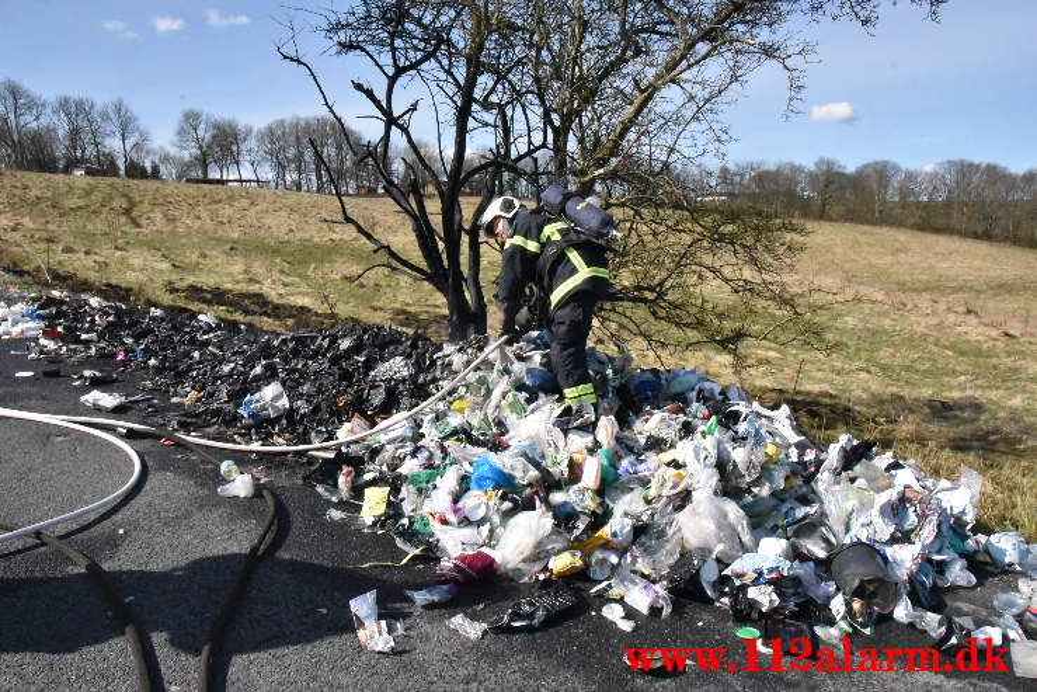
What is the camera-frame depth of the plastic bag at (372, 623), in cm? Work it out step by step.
Opposite edges: (360, 594), (385, 653)
Actual span across the line of sight ≈ 27.8 cm
Span in pixels = √((385 − 360)² + (653 − 594)²) = 64 px
Focal length ≈ 670 px
Depth = focal length × actual span / span in pixels = 670 × 27.8 / 64 = 291.0 cm
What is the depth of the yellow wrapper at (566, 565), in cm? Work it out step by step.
Opposite edges: (548, 571), (583, 555)
Actual span across the line of sight ≈ 18.8 cm
Span in pixels = √((583 − 548)² + (571 − 555)²) = 38 px
Depth = focal length × actual span / span in pixels = 670 × 18.8 / 38 = 331.5 cm
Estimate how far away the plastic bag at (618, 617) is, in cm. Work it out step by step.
Opposite edges: (603, 605), (633, 629)
Actual span across the line of sight ≈ 17.5 cm
Span in pixels = √((633 − 603)² + (629 − 605)²) = 38 px
Depth = focal length × actual span / span in pixels = 670 × 17.5 / 38 = 308.6 cm
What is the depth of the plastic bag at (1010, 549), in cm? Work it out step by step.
Opposite edges: (986, 549), (1030, 549)
Actual span across the line of sight ≈ 23.6 cm
Span in pixels = 1030 − 986 = 44 px
Depth = focal length × actual span / span in pixels = 670 × 23.6 / 44 = 359.4 cm
